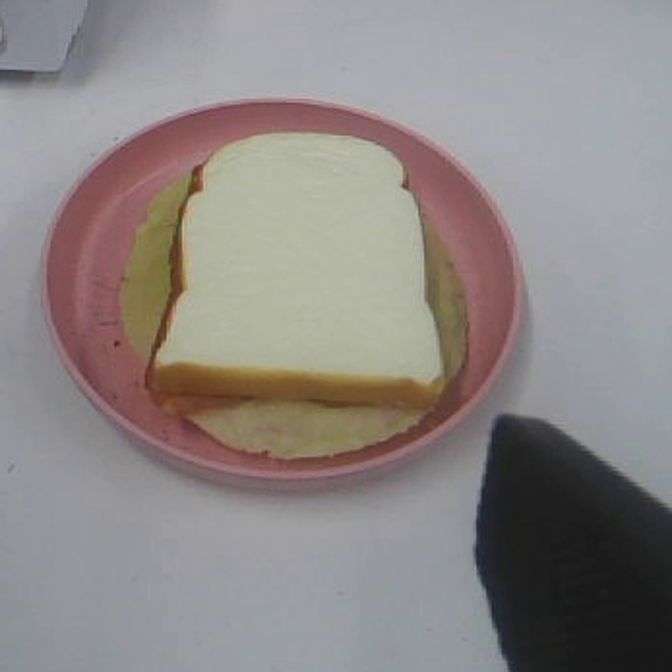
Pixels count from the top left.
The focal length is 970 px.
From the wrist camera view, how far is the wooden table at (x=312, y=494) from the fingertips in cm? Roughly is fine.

I don't see a wooden table.

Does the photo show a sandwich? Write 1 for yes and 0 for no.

1

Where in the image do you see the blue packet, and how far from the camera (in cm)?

No blue packet in view, so I can't say.

